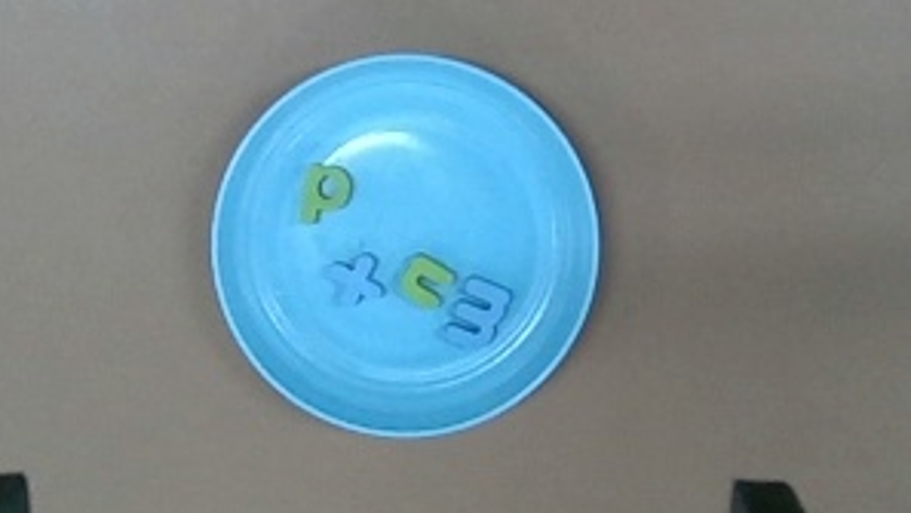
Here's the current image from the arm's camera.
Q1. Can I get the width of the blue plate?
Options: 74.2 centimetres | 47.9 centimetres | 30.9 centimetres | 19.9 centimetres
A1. 19.9 centimetres

